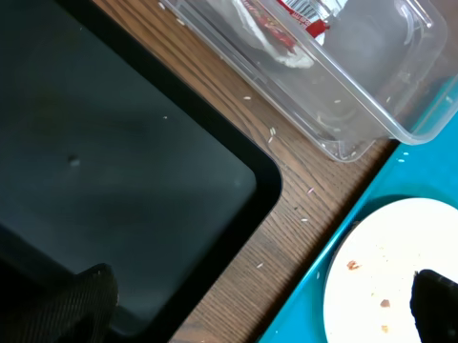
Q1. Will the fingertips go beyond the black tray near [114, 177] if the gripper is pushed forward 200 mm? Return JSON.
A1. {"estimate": true}

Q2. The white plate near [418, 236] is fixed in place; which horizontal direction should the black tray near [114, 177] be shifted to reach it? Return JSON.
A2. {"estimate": "right"}

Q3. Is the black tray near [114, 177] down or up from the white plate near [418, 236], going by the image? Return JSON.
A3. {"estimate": "up"}

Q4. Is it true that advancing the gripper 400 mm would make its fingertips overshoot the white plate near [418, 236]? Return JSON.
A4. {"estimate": true}

